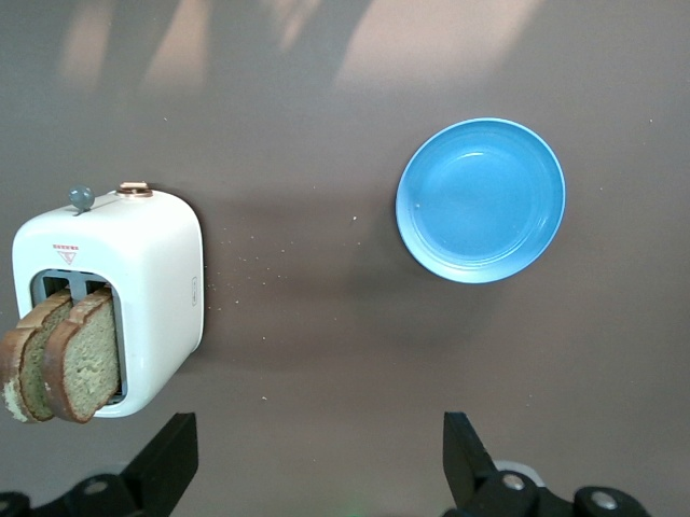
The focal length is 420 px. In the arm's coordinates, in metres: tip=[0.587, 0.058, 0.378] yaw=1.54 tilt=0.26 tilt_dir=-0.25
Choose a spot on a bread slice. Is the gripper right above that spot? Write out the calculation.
Bread slice: pixel (23, 345)
Spot straight below the gripper: (356, 208)
Offset right in the picture ≈ -0.278 m
Offset up in the picture ≈ -0.066 m
Picture right, in the arm's axes = (cos(yaw), sin(yaw)) = (cos(1.54), sin(1.54)) = (0.031, 1.000)
Picture up, in the arm's axes = (-sin(yaw), cos(yaw)) = (-1.000, 0.031)
Move = offset right * picture right + offset up * picture up = -0.278 * (0.031, 1.000) + (-0.066) * (-1.000, 0.031) = (0.057, -0.280) m
Target = tip + move = (0.587, 0.058) + (0.057, -0.280) = (0.644, -0.222) m
Length of the move = sqrt(0.057^2 + (-0.280)^2) = 0.286 m
Lined up (within 0.02 m)? 0.286 >= 0.02, so no
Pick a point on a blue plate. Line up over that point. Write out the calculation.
Blue plate: pixel (480, 204)
Spot straight below the gripper: (356, 208)
Offset right in the picture ≈ 0.153 m
Offset up in the picture ≈ 0.004 m
Picture right, in the arm's axes = (cos(yaw), sin(yaw)) = (cos(1.54), sin(1.54)) = (0.031, 1.000)
Picture up, in the arm's axes = (-sin(yaw), cos(yaw)) = (-1.000, 0.031)
Move = offset right * picture right + offset up * picture up = 0.153 * (0.031, 1.000) + 0.004 * (-1.000, 0.031) = (0.001, 0.153) m
Target = tip + move = (0.587, 0.058) + (0.001, 0.153) = (0.588, 0.211) m
Length of the move = sqrt(0.001^2 + 0.153^2) = 0.153 m
Lined up already (within 0.02 m)? 0.153 >= 0.02, so no
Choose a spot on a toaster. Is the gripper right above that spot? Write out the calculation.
Toaster: pixel (135, 242)
Spot straight below the gripper: (356, 208)
Offset right in the picture ≈ -0.206 m
Offset up in the picture ≈ 0.002 m
Picture right, in the arm's axes = (cos(yaw), sin(yaw)) = (cos(1.54), sin(1.54)) = (0.031, 1.000)
Picture up, in the arm's axes = (-sin(yaw), cos(yaw)) = (-1.000, 0.031)
Move = offset right * picture right + offset up * picture up = -0.206 * (0.031, 1.000) + 0.002 * (-1.000, 0.031) = (-0.008, -0.206) m
Target = tip + move = (0.587, 0.058) + (-0.008, -0.206) = (0.579, -0.148) m
Length of the move = sqrt((-0.008)^2 + (-0.206)^2) = 0.206 m
Lined up (within 0.02 m)? 0.206 >= 0.02, so no
